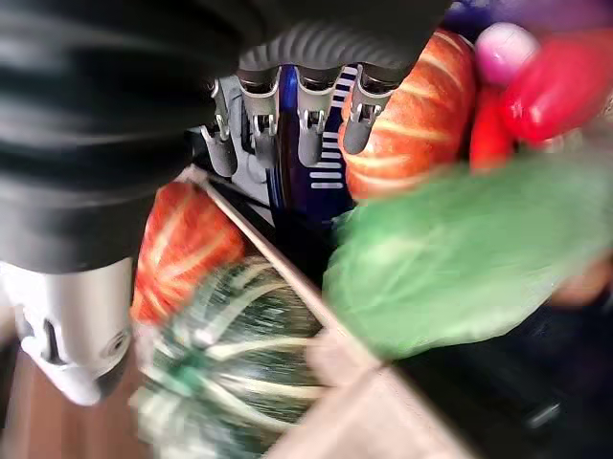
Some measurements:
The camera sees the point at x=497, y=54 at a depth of 32.1 centimeters.
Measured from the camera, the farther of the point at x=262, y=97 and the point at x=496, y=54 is the point at x=496, y=54.
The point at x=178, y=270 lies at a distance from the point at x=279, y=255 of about 15.0 centimeters.
